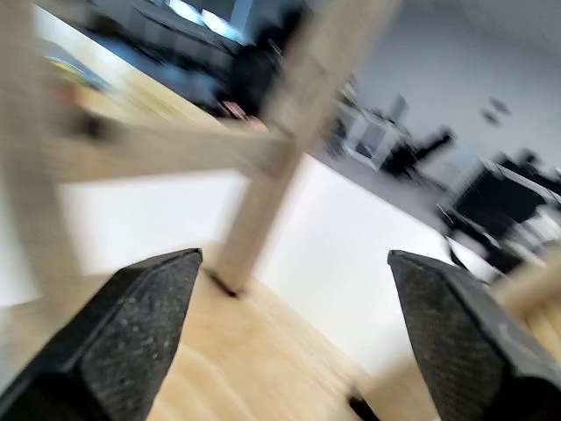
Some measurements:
How far from the camera would you say the spot at (420, 273) is? Answer: approximately 7.7 centimeters
Is the spot at (249, 306) nearer the camera than the spot at (145, 379), or is it the reverse? Answer: the spot at (145, 379)
So how far is the spot at (145, 379) from the spot at (308, 396)? Answer: approximately 15.4 centimeters
Judge whether the spot at (308, 396) lies more than 40 centimeters away from the camera. Answer: no
Which of these two is further from the camera: the spot at (451, 342), the spot at (337, 367)? Answer: the spot at (337, 367)
What's the camera's distance to the spot at (268, 366)? Answer: approximately 19.1 centimeters
